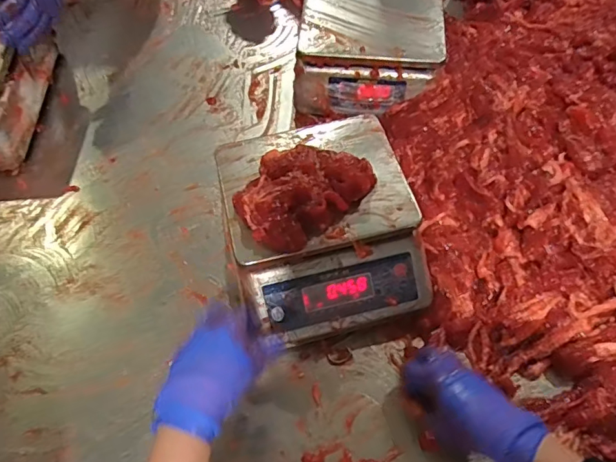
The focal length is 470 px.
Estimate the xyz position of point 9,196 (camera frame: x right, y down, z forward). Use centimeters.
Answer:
(-45.8, -5.3, 72.0)

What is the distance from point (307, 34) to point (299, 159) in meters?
0.257

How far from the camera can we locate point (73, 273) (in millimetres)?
652

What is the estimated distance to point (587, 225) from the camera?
0.575 m

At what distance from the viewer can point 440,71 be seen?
72.5 centimetres

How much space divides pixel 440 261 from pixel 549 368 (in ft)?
0.585

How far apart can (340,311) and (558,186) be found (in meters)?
0.324

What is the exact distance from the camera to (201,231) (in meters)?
0.678

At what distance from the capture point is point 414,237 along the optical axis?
56.6 cm

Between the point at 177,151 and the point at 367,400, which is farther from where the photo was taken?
the point at 177,151

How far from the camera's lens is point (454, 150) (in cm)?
66.0

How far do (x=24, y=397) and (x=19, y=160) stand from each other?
0.370 metres

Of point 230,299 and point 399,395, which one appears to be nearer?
point 399,395

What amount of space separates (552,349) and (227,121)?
58.4cm

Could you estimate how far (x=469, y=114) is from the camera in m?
0.704

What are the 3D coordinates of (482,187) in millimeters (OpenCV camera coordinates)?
(234, -59, 632)

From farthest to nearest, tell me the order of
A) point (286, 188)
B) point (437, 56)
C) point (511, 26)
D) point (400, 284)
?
point (511, 26)
point (437, 56)
point (400, 284)
point (286, 188)

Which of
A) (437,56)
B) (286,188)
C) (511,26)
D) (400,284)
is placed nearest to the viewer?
(286,188)

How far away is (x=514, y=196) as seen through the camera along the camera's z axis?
62.1 centimetres

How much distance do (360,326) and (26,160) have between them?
0.595 meters

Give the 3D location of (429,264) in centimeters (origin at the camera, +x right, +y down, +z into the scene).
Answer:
(15.7, 4.4, 60.7)

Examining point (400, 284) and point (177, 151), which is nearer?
point (400, 284)

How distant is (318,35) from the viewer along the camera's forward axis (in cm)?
71.0
